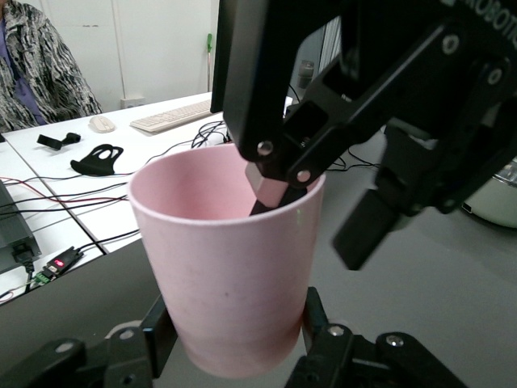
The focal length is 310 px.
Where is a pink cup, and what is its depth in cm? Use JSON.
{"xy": [232, 270], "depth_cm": 9.3}
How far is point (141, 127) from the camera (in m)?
1.114
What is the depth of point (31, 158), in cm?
88.9
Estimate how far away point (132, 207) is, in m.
0.097
